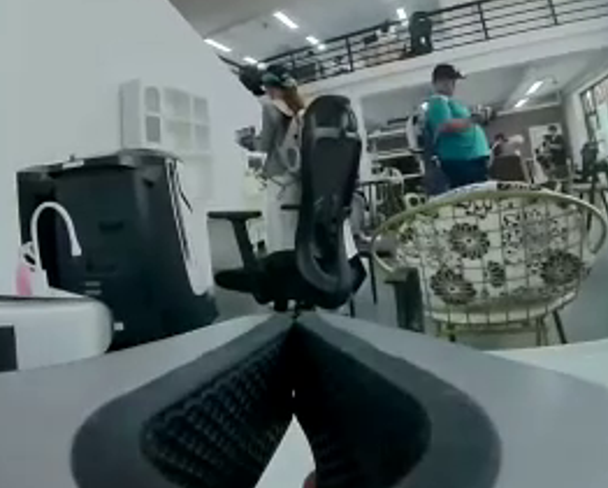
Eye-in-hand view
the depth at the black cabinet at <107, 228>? 1.49 meters
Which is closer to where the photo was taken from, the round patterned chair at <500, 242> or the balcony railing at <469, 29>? the round patterned chair
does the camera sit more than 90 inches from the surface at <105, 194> no
